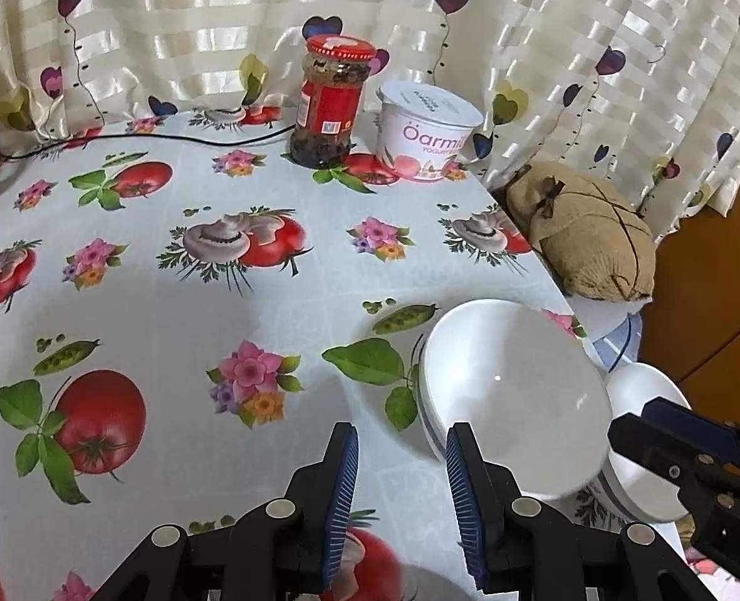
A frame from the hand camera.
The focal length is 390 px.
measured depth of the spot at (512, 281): 33 cm
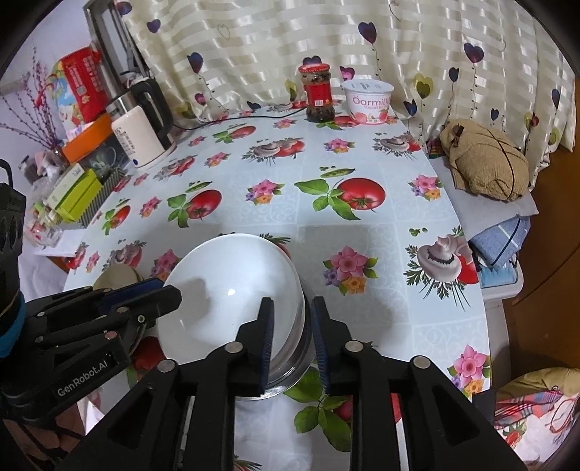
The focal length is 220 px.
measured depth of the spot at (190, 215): 33 cm
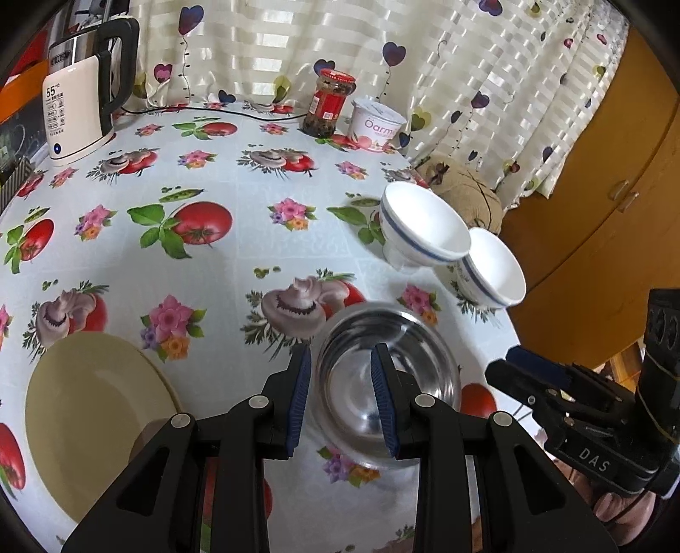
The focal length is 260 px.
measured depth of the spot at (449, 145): 69 cm
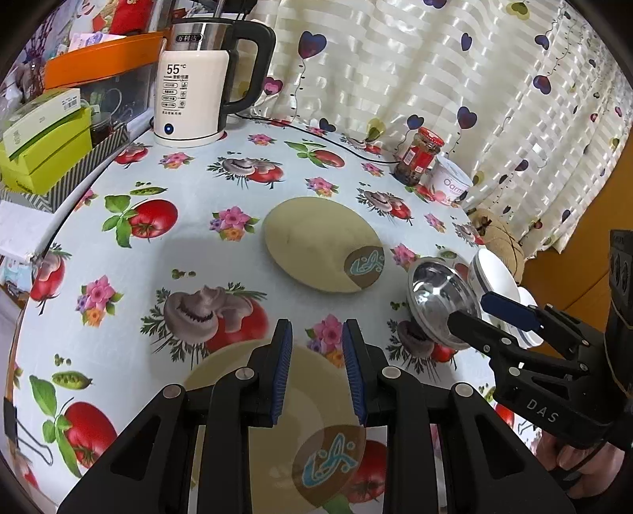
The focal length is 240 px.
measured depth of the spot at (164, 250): 22 cm
